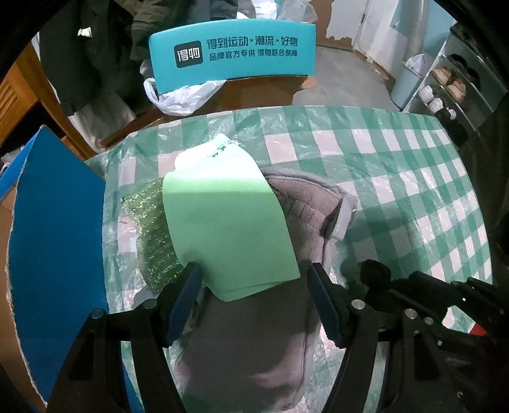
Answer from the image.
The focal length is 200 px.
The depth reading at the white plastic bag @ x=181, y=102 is three hundred eighteen millimetres.
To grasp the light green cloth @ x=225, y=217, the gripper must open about sixty-nine millimetres.
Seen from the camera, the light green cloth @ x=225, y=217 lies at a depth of one hundred fifteen millimetres.
